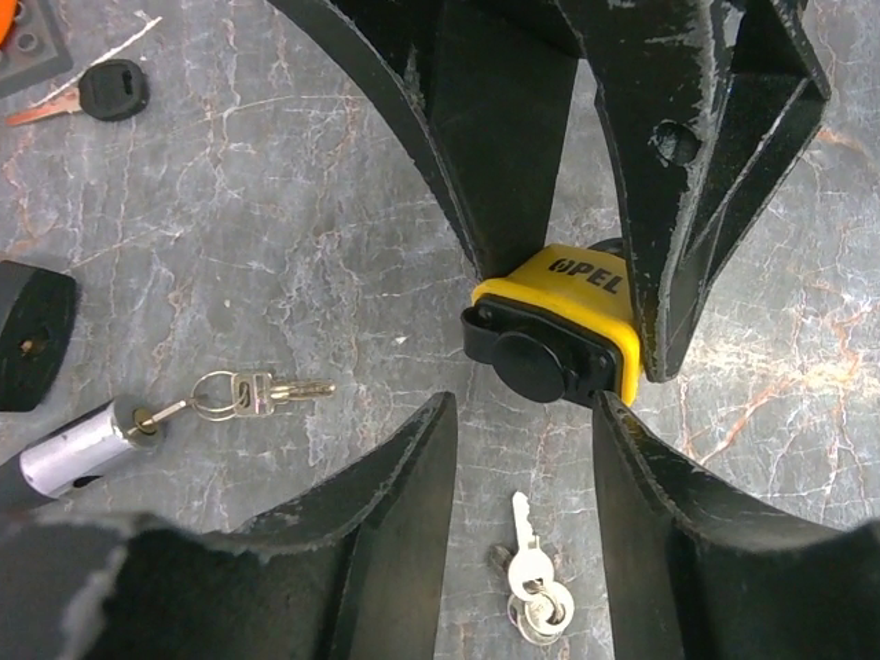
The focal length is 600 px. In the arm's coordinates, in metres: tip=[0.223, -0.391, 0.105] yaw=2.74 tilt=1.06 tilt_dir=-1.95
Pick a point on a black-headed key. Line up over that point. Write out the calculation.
Black-headed key: at (110, 92)
Spot straight below the gripper: (524, 407)
Gap right in the image ≈ -0.183 m
Gap up in the image ≈ 0.140 m
Image right, in the arm's axes = (cos(yaw), sin(yaw)) = (cos(2.74), sin(2.74)) = (-0.920, 0.391)
Image up, in the arm's axes = (-sin(yaw), cos(yaw)) = (-0.391, -0.920)
Move = gap right * image right + gap up * image up = -0.183 * (-0.920, 0.391) + 0.140 * (-0.391, -0.920) = (0.114, -0.200) m
Target = tip + move = (0.223, -0.391) + (0.114, -0.200) = (0.337, -0.591) m
Length of the move = sqrt(0.114^2 + (-0.200)^2) = 0.230 m
Lined up before the move (within 0.02 m)? 0.230 >= 0.02, so no
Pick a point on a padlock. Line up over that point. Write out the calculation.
Padlock: at (4, 301)
Spot straight below the gripper: (524, 407)
Gap right in the image ≈ -0.196 m
Gap up in the image ≈ 0.043 m
Image right, in the arm's axes = (cos(yaw), sin(yaw)) = (cos(2.74), sin(2.74)) = (-0.920, 0.391)
Image up, in the arm's axes = (-sin(yaw), cos(yaw)) = (-0.391, -0.920)
Move = gap right * image right + gap up * image up = -0.196 * (-0.920, 0.391) + 0.043 * (-0.391, -0.920) = (0.164, -0.116) m
Target = tip + move = (0.223, -0.391) + (0.164, -0.116) = (0.387, -0.507) m
Length of the move = sqrt(0.164^2 + (-0.116)^2) = 0.201 m
Lined up before the move (within 0.02 m)? 0.201 >= 0.02, so no
